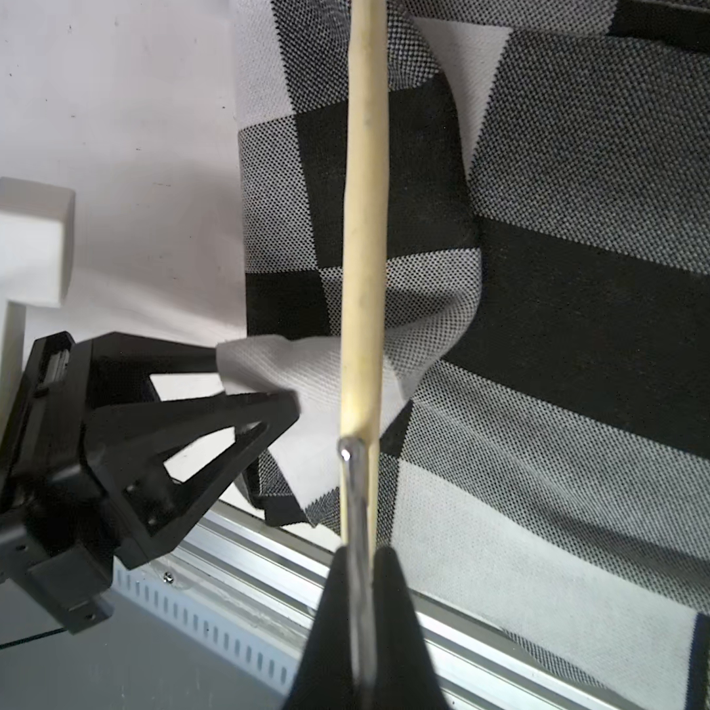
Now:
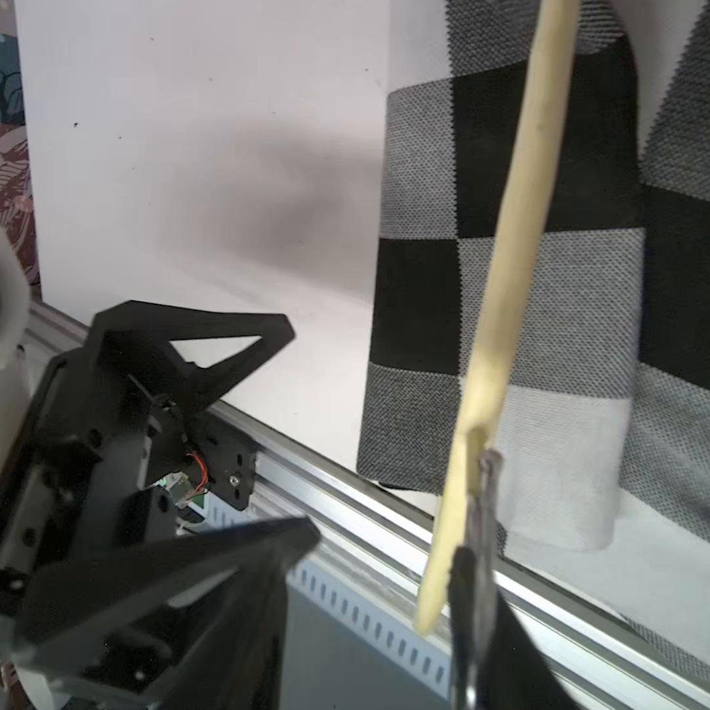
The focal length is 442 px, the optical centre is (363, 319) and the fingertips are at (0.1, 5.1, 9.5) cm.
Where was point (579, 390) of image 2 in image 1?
[435, 409]
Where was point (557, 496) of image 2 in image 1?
[432, 513]
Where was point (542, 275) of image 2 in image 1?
[397, 294]
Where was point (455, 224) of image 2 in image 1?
[314, 255]
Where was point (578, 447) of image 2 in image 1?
[438, 465]
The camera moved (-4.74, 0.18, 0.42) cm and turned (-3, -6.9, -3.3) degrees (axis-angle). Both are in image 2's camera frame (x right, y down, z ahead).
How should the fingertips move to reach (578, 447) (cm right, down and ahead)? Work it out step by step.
Match in image 1: (438, 465)
Lens distortion: small
With the camera's turn undone = (438, 465) rotated by (3, 6.9, 3.3) degrees = (484, 449)
Shift in x = 484 - 578 = -94 px
Pixels from centre = 484 - 363 = 121 px
Depth = (focal length · move right - pixels from centre · move ahead) / shift = (442 · (-4.74) - 121 · 0.42) / (-94) = (-2095.08 - 50.82) / (-94) = -2145.9 / (-94) = 22.8 cm
Right of the camera ≈ 11.1 cm
Down from the camera ≈ 6.2 cm
Offset = (right, down, depth) - fingertips = (11.1, 6.2, 22.8) - (0.1, 5.1, 9.5) = (11.0, 1.1, 13.3) cm
Would closing now pinch that exact spot? no
